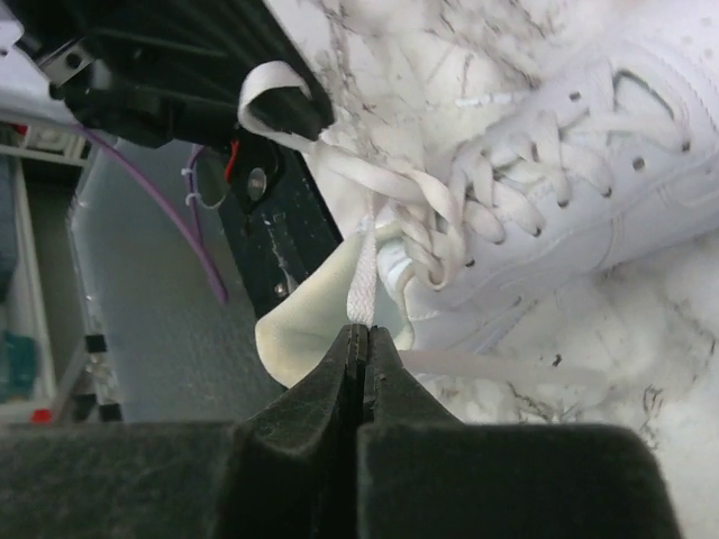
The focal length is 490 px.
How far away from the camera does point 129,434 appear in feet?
0.113

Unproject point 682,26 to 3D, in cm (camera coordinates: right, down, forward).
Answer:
(11.0, -8.3, 15.8)

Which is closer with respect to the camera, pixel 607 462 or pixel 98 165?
pixel 607 462

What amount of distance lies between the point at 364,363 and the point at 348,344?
15mm

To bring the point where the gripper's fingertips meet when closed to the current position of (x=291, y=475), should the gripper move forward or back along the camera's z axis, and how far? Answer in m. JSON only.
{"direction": "back", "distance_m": 0.103}

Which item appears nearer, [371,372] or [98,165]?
[371,372]

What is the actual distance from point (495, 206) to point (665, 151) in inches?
2.19

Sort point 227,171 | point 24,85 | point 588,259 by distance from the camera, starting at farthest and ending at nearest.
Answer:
point 227,171, point 24,85, point 588,259

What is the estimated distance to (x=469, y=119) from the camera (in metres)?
0.291

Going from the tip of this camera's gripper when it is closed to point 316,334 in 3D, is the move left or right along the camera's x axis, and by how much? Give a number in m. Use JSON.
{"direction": "left", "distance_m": 0.026}

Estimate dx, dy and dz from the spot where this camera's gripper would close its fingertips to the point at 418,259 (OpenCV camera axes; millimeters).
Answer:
(17, -23, 21)

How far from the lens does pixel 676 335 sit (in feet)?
0.680

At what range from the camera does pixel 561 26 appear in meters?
0.249

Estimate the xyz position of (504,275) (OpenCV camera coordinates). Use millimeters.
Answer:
(53, 2, 173)

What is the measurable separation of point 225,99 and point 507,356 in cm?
19.4

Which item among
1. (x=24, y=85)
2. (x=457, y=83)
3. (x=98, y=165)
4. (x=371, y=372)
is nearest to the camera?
(x=371, y=372)

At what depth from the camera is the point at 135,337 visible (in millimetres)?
678

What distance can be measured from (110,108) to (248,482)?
41.4cm

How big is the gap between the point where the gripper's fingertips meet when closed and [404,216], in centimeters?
4.9

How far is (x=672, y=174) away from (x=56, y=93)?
40.2 centimetres

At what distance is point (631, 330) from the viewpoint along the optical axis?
22.1 centimetres

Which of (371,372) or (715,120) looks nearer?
(371,372)

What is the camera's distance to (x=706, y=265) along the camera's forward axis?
20.0cm

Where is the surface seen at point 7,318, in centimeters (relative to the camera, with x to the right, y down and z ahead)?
(-151.8, 21.2, 217.2)

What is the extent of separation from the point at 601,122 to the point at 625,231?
0.128 feet

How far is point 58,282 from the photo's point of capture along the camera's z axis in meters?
2.118

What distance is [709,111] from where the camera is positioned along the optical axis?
0.146 m
